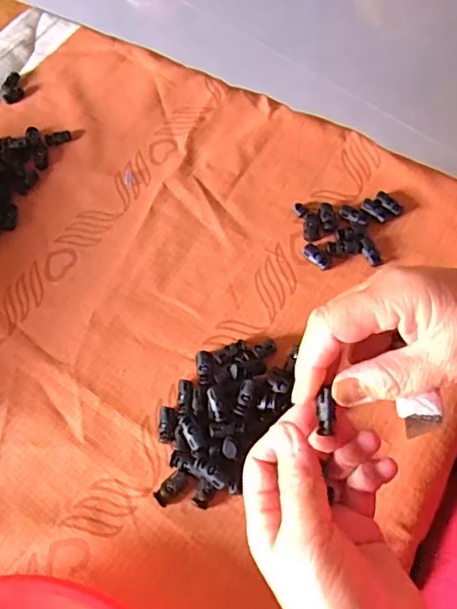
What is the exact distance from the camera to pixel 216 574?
387mm

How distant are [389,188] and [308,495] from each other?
0.340 m

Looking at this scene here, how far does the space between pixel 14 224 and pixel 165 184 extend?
15.3 centimetres

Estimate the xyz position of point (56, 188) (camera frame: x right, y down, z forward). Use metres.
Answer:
(-0.176, -0.120, 0.530)

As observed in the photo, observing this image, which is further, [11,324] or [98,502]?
[11,324]

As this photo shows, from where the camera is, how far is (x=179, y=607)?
0.376 metres

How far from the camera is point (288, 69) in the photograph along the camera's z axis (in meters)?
1.287

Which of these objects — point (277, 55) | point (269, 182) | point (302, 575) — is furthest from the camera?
point (277, 55)

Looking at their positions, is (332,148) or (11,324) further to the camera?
(332,148)

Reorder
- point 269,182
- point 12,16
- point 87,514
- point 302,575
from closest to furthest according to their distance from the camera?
point 302,575, point 87,514, point 269,182, point 12,16

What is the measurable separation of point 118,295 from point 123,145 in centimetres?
18.0

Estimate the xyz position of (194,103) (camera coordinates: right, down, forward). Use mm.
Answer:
(-37, -218, 568)

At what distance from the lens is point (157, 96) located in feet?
1.891

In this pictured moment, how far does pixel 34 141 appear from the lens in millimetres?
539

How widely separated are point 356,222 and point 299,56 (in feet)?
3.183

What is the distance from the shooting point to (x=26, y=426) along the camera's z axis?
1.405 feet

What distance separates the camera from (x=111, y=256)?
1.615 ft

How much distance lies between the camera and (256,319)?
0.466m

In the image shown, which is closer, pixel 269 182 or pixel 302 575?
pixel 302 575

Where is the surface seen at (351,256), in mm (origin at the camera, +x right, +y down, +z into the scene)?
(107, -44, 484)

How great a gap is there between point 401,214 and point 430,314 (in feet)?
0.838

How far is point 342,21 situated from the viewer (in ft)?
4.599

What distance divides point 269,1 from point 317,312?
53.28 inches
